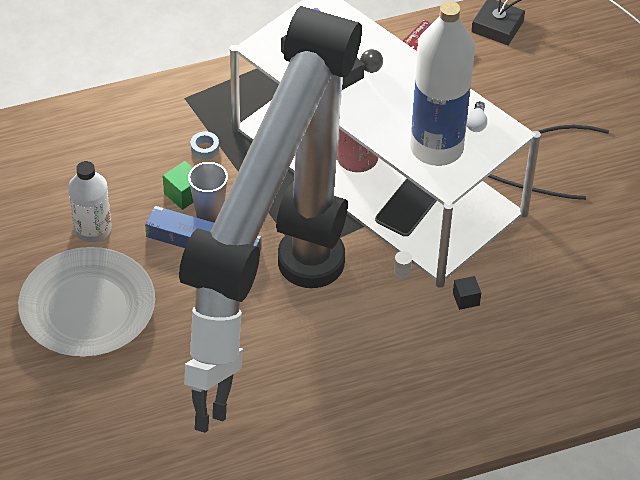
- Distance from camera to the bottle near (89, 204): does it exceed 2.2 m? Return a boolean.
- True
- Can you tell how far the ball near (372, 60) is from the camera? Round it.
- 3.2 m.
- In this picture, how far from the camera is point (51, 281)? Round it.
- 3.2 m.
